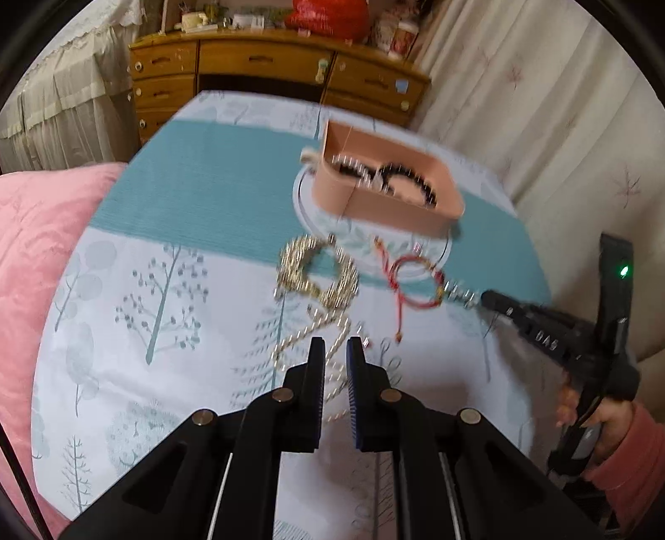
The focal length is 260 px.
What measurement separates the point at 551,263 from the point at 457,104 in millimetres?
541

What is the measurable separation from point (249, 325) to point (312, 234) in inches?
4.27

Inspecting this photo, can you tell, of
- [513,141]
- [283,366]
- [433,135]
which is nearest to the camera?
[283,366]

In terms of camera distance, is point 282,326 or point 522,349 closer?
point 282,326

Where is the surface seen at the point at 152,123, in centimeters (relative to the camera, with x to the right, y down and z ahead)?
(-79.2, -66.0, 80.1)

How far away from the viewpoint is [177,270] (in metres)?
0.19

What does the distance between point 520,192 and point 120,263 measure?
2.269ft

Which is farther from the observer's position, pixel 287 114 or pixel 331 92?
pixel 331 92

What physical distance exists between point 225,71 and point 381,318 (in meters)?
0.99

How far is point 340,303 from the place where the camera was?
0.22m

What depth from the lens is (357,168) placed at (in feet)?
0.95

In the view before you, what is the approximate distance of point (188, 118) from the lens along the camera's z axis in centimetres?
31.3

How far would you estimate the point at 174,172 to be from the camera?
0.25 m

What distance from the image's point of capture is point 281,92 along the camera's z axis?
0.78m

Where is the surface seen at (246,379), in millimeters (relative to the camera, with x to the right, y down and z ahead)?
(-62, 79, 167)

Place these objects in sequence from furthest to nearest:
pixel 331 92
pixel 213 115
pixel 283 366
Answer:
1. pixel 331 92
2. pixel 213 115
3. pixel 283 366

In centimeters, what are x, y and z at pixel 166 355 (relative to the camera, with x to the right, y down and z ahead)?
(-12.5, 6.3, 15.7)

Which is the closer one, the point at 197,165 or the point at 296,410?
the point at 296,410

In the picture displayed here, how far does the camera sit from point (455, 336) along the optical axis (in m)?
0.23

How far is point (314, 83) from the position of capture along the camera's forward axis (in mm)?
744

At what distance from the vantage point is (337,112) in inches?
16.50

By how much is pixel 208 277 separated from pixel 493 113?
0.72m

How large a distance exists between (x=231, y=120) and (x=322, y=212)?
0.23 m
